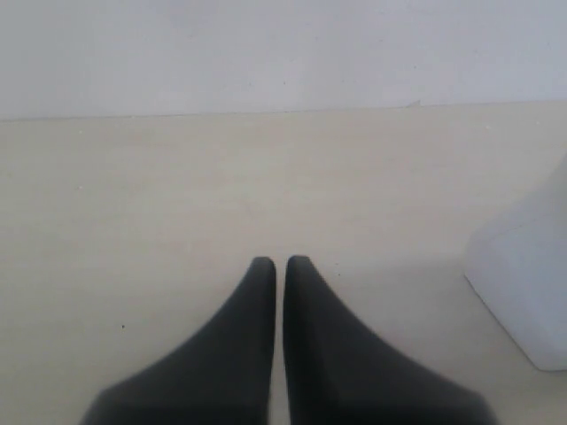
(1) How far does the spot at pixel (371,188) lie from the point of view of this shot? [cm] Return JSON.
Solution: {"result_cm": 51.7}
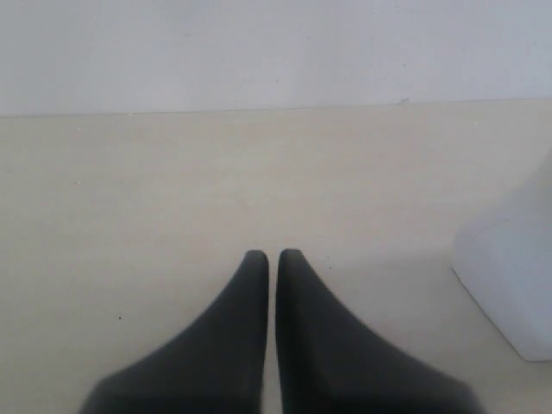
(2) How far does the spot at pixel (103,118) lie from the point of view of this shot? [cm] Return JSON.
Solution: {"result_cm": 64.8}
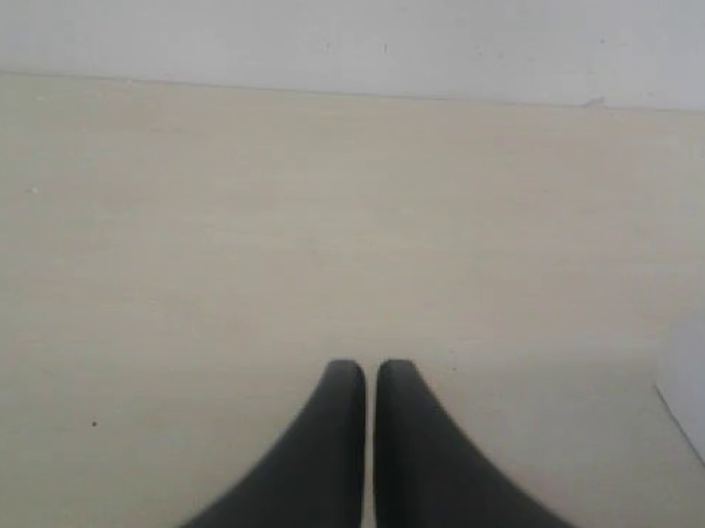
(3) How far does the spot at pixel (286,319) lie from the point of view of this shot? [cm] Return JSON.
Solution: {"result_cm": 41.0}
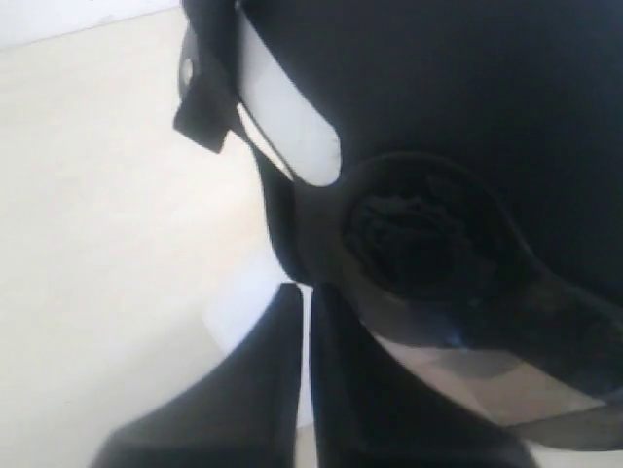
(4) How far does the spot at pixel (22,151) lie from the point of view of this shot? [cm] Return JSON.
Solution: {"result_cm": 47.0}
